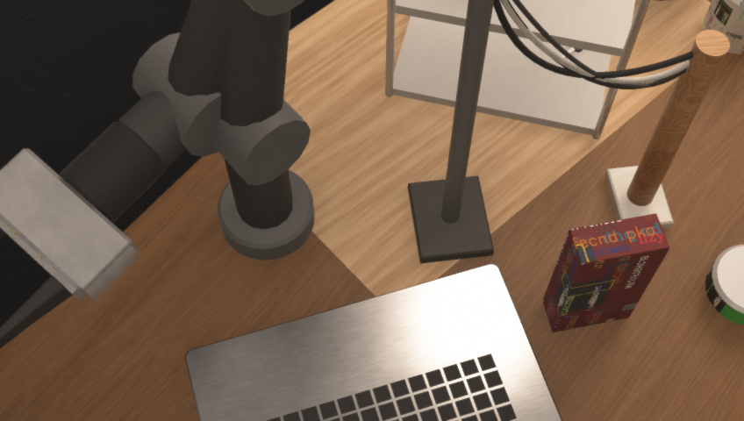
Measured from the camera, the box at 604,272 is 92 cm away.
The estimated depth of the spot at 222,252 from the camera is 109 cm.
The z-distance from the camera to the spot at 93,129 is 147 cm.
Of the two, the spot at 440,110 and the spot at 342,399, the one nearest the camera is the spot at 342,399.
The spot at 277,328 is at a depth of 103 cm.
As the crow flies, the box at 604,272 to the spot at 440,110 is 34 cm.
